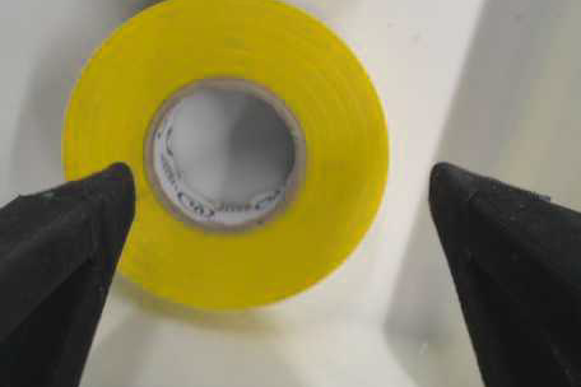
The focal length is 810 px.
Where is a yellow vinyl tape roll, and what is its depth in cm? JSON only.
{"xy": [241, 38], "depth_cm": 17.9}
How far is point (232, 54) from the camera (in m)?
0.18
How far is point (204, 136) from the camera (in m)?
0.21
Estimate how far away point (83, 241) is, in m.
0.14
